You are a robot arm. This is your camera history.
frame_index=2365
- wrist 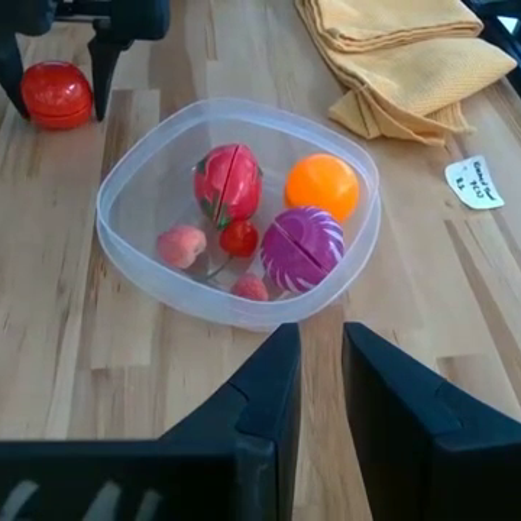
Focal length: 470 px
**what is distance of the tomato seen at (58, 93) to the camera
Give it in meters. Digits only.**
0.380

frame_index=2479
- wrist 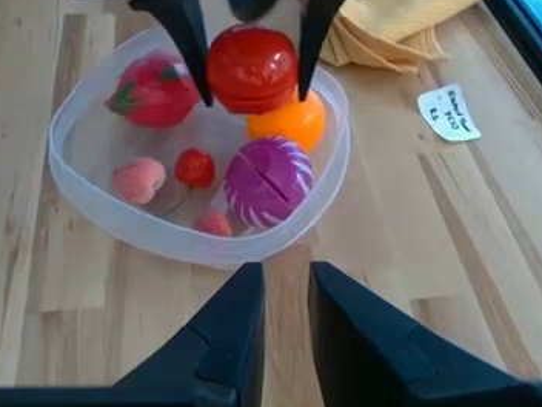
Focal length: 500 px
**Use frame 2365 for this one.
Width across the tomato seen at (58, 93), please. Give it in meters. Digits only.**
0.052

